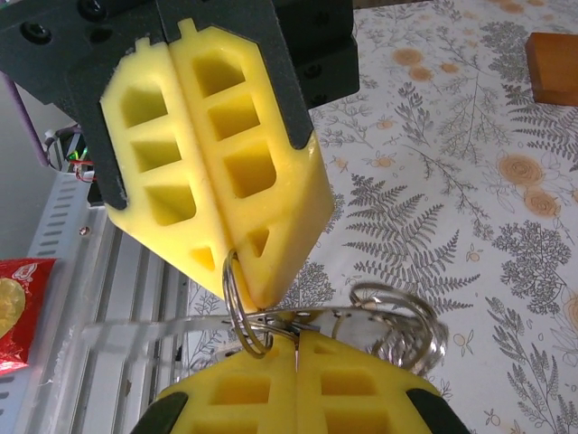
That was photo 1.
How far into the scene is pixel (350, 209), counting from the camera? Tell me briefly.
Pixel (350, 209) is at a depth of 330 mm.
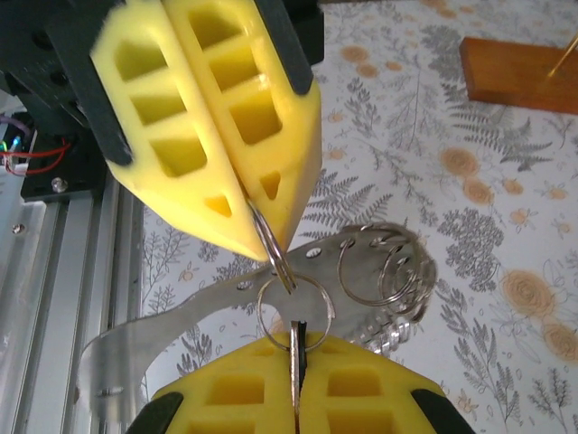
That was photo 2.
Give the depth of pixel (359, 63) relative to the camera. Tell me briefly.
Pixel (359, 63) lies at roughly 466 mm from the camera.
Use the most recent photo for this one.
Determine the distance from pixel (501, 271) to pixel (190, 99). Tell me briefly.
The Euclidean distance from pixel (501, 271) to pixel (190, 99) measures 307 mm.
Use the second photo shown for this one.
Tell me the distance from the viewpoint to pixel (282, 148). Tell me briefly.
Pixel (282, 148) lies at roughly 80 mm from the camera.
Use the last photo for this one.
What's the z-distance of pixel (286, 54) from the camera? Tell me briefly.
The camera's distance to pixel (286, 54) comes out to 80 mm.
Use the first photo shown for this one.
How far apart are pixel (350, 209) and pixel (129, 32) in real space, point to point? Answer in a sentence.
Measured point to point, pixel (350, 209) and pixel (129, 32) are 264 mm apart.
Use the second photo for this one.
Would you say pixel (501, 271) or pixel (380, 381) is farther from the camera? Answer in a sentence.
Between pixel (501, 271) and pixel (380, 381), the greater distance from the camera belongs to pixel (501, 271).
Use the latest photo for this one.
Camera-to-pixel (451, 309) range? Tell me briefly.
The camera is separated from pixel (451, 309) by 278 mm.
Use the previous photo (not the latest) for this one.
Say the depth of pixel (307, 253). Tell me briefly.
Pixel (307, 253) sits 89 mm from the camera.
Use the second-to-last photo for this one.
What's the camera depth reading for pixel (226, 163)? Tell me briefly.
The camera is separated from pixel (226, 163) by 78 mm.
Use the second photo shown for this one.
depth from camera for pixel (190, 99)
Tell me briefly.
The depth of pixel (190, 99) is 77 mm.
